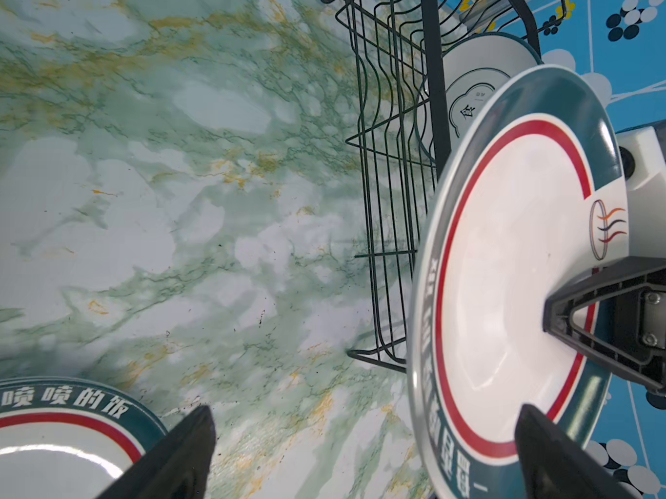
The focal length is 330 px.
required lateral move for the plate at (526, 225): right
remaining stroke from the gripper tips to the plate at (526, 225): 8.8 cm
